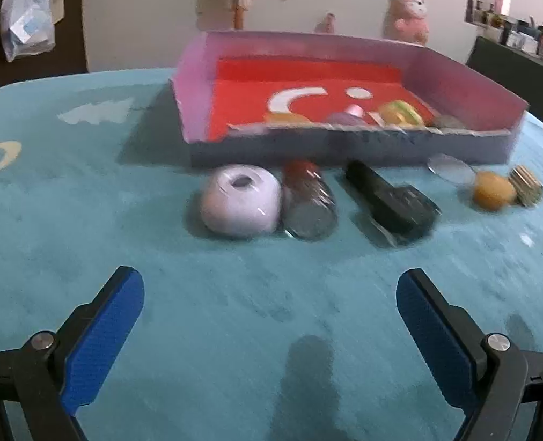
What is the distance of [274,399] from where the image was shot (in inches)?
4.62

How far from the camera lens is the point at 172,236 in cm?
18.3

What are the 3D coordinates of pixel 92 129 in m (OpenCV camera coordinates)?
(-0.177, -0.086, 0.284)

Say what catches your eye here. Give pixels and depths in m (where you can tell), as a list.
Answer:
- orange puck (492, 190): 0.207 m
- shallow purple box (459, 151): 0.247 m
- brass-coloured cylinder (527, 184): 0.211 m
- clear red-capped bottle (309, 202)

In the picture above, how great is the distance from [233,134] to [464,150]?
19.6 cm

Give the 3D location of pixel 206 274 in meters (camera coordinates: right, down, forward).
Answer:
(-0.033, 0.028, 0.164)

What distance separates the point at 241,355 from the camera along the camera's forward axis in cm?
13.2

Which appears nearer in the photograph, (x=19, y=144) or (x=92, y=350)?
(x=92, y=350)

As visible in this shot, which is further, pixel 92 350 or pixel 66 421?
pixel 92 350

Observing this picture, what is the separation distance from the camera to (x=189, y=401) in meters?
0.113

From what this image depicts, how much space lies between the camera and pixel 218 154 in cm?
22.5

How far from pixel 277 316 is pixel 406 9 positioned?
54.62 inches

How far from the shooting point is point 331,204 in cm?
18.1

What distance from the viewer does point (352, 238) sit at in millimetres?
189

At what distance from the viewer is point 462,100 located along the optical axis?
331mm

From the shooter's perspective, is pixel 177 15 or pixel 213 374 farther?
pixel 177 15

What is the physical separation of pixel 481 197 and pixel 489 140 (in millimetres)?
66
